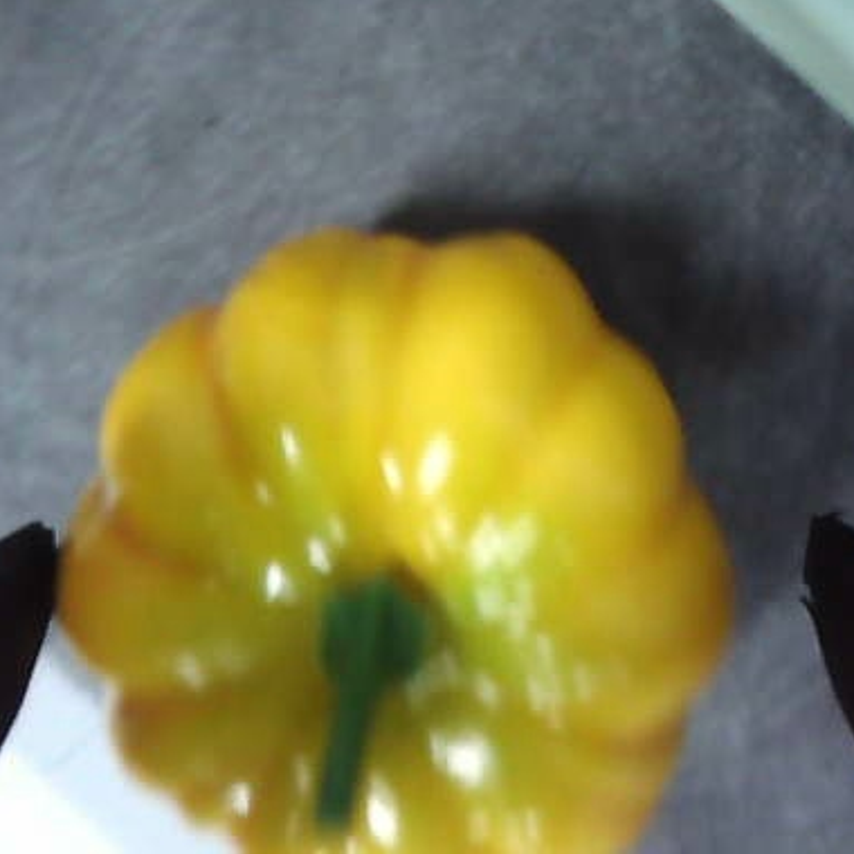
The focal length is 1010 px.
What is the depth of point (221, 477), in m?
0.111
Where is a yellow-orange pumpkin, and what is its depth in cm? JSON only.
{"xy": [392, 529], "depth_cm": 11.0}
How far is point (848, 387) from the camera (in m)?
0.150
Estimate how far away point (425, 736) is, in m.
0.108
